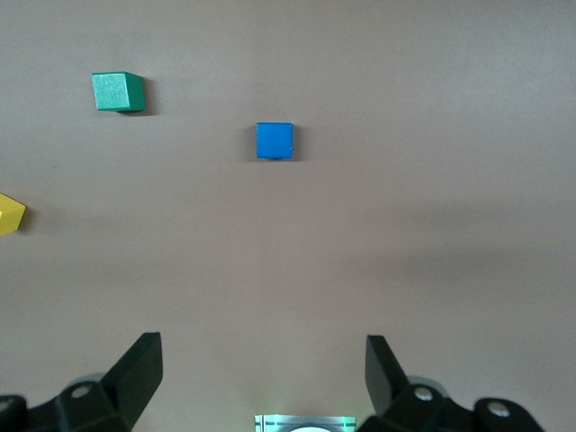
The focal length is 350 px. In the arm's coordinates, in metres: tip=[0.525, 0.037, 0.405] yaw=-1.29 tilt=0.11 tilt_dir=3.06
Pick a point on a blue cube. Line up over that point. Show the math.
Blue cube: at (273, 135)
Spot straight below the gripper: (291, 198)
Offset right in the image ≈ -0.023 m
Offset up in the image ≈ 0.099 m
Image right, in the arm's axes = (cos(yaw), sin(yaw)) = (cos(-1.29), sin(-1.29)) = (0.277, -0.961)
Image up, in the arm's axes = (-sin(yaw), cos(yaw)) = (0.961, 0.277)
Move = offset right * image right + offset up * image up = -0.023 * (0.277, -0.961) + 0.099 * (0.961, 0.277) = (0.089, 0.050) m
Goal = tip + move = (0.525, 0.037) + (0.089, 0.050) = (0.614, 0.087) m
Length of the move = sqrt(0.089^2 + 0.050^2) = 0.102 m
Lined up to begin with (within 0.02 m)? 0.102 >= 0.02, so no
